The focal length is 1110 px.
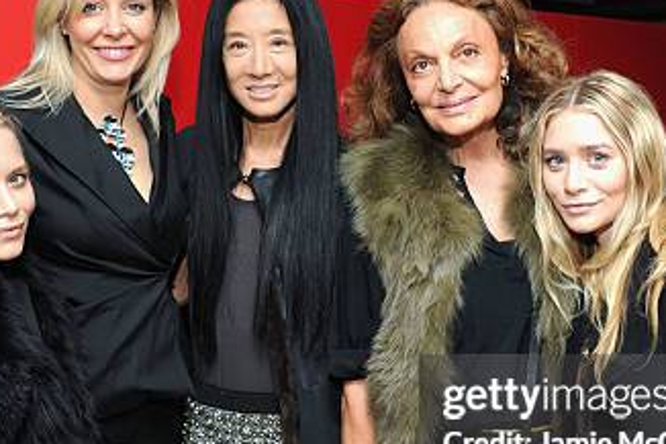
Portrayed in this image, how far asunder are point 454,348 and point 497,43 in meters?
0.55

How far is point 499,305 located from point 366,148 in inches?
15.8

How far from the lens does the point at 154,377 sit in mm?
2090

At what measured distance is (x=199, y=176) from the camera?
2152 millimetres

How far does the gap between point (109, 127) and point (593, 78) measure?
0.96 m

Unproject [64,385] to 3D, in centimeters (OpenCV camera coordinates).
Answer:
(-46, 28, 186)

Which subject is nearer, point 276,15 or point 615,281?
point 615,281

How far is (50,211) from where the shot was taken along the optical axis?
2.06m

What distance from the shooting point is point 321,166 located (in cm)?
209

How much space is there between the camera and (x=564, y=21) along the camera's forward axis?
4253mm

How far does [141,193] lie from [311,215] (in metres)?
0.36

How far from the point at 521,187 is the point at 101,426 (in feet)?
2.99

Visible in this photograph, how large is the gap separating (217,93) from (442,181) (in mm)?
500

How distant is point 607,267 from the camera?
1725mm

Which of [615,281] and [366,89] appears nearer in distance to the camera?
[615,281]

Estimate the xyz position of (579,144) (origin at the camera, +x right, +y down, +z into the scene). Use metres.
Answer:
(0.38, -0.12, 1.75)

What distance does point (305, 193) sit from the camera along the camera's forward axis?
6.79 ft

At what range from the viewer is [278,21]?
2109 millimetres

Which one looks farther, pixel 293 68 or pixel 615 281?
pixel 293 68

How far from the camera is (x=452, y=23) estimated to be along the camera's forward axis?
195 cm

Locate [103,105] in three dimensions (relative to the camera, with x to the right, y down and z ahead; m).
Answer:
(-0.46, -0.23, 2.22)
